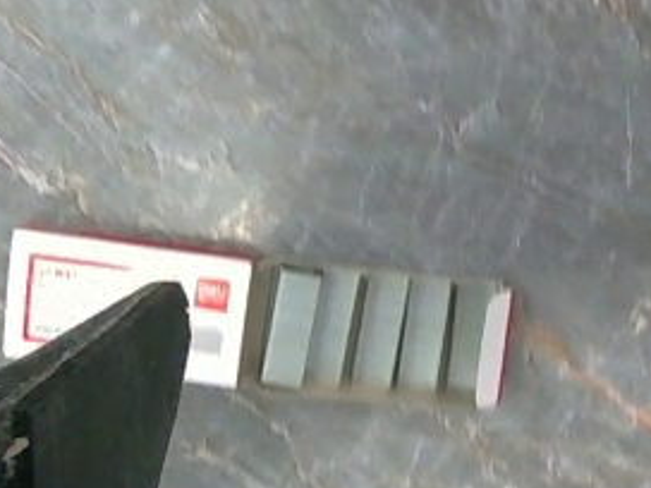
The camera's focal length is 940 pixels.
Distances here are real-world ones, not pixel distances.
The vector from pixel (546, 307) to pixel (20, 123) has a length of 16.8 cm.
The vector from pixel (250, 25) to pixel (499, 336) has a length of 12.1 cm.
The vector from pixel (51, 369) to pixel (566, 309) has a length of 20.7 cm.
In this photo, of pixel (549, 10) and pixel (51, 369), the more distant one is pixel (549, 10).
